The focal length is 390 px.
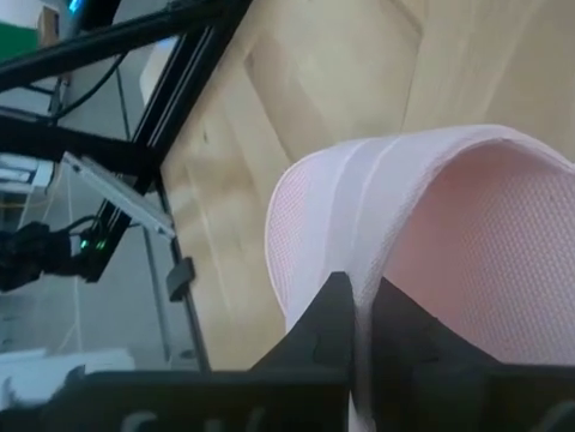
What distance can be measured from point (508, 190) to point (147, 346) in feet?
7.903

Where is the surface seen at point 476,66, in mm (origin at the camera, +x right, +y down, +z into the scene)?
(101, -80, 201)

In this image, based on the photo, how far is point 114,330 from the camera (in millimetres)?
2682

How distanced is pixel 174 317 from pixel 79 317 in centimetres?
330.3

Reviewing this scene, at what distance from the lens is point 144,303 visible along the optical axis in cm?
236.5

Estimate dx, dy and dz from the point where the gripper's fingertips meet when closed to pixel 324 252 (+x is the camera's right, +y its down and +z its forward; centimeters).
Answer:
(-0.7, -0.7, 2.2)

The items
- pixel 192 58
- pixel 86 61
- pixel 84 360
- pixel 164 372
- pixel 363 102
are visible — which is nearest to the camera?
pixel 164 372

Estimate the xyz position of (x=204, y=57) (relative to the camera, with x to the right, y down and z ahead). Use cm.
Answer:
(-8.9, -17.1, 42.8)

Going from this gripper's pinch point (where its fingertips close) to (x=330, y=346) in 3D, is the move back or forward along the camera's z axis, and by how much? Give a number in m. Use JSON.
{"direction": "back", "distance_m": 0.043}

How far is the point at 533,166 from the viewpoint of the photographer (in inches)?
5.33

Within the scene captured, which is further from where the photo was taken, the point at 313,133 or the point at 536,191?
the point at 313,133

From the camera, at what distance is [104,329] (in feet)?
9.254

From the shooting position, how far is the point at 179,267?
1.434 ft

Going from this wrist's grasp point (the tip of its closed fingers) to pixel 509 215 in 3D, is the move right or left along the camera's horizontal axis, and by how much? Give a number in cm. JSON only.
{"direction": "right", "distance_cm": 6.5}

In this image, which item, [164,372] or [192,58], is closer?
[164,372]

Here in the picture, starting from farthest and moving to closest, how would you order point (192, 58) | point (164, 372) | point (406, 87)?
point (192, 58) > point (406, 87) > point (164, 372)

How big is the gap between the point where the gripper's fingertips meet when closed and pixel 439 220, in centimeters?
5.9

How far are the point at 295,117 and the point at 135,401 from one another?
300mm

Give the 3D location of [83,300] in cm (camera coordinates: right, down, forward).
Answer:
(-164.4, 68.4, 327.4)

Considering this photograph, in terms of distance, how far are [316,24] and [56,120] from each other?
0.318 meters

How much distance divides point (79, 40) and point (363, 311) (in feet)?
1.346

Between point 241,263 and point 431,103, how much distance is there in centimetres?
21.4

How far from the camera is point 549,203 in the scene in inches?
5.40

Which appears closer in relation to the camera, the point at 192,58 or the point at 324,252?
the point at 324,252

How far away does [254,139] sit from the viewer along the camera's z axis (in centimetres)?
36.2

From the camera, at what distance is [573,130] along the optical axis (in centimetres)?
16.2

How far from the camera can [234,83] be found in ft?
1.320
